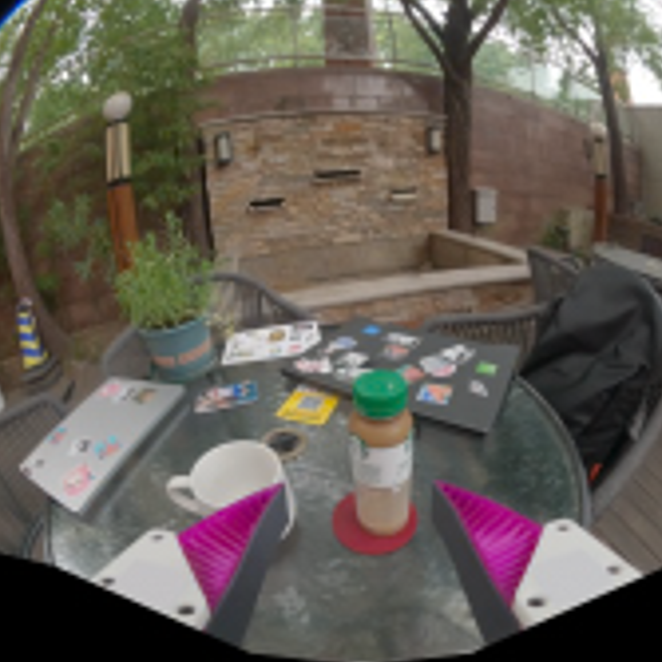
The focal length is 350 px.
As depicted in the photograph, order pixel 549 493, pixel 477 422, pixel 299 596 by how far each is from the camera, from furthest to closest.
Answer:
pixel 477 422 → pixel 549 493 → pixel 299 596

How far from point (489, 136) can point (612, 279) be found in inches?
175.06

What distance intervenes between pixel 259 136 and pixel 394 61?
198.5cm

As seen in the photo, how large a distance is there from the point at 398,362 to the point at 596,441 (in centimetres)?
46.6

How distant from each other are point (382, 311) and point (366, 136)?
252.8cm

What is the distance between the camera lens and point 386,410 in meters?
0.284

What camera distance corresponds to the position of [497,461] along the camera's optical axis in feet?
1.396

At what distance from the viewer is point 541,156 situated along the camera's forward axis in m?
4.140

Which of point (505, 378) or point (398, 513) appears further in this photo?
point (505, 378)

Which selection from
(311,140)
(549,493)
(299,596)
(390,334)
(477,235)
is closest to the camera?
(299,596)

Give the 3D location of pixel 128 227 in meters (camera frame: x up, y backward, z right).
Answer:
(0.797, -2.222, -1.549)

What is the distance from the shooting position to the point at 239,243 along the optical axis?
3540mm

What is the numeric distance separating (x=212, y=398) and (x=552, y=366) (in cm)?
74.3

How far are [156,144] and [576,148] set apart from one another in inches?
243.64

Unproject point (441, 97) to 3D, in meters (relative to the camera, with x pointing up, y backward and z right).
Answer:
(3.083, -3.576, 1.349)

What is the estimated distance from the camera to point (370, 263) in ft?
13.283

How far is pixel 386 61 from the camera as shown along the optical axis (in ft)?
10.625

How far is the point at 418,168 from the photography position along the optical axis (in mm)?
3810

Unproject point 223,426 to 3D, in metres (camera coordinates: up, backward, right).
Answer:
(-0.161, -0.565, -0.187)

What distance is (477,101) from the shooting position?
3641mm

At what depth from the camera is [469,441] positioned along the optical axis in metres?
0.473

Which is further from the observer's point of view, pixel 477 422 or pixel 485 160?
pixel 485 160

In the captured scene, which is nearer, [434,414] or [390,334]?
[434,414]
